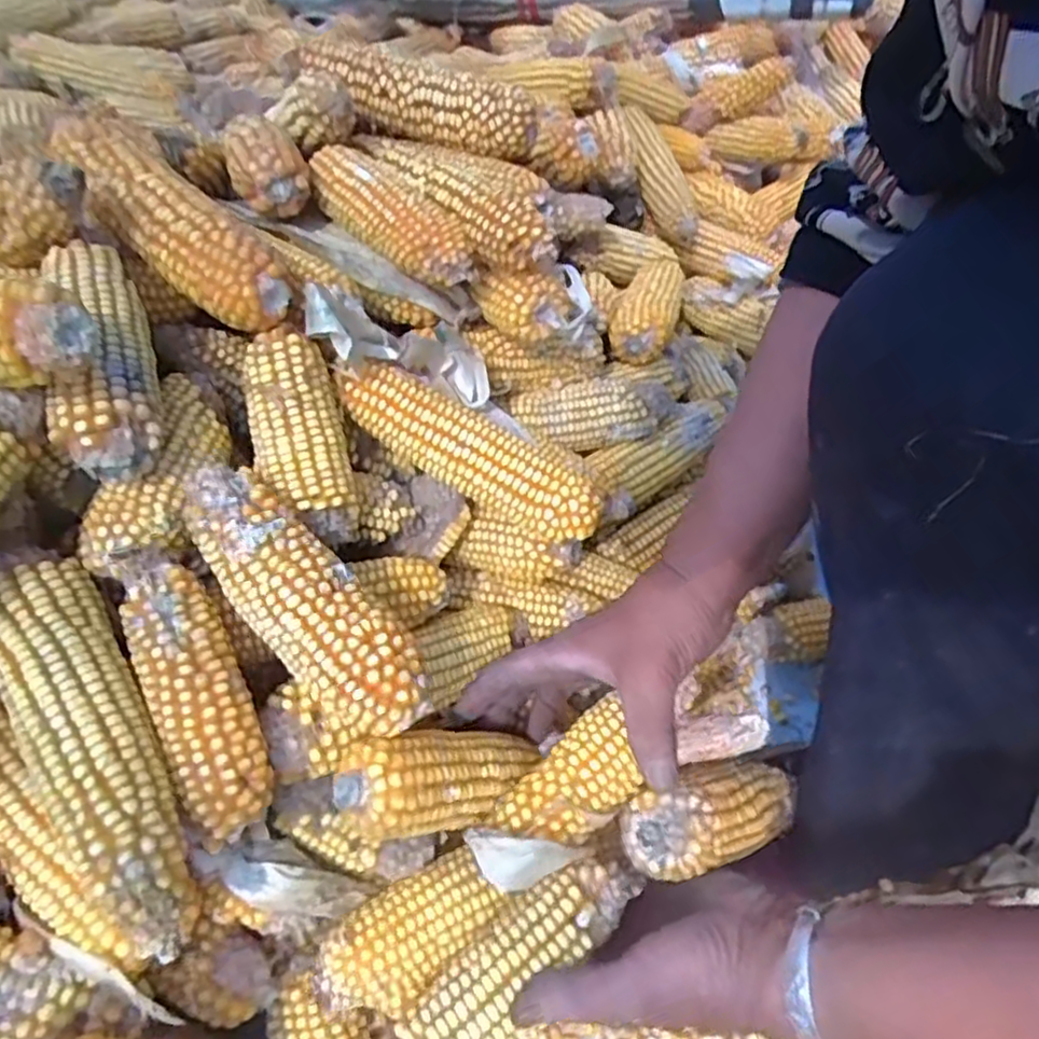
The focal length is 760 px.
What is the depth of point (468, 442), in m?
0.431
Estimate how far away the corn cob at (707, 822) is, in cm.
42.8
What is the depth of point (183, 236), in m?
0.386
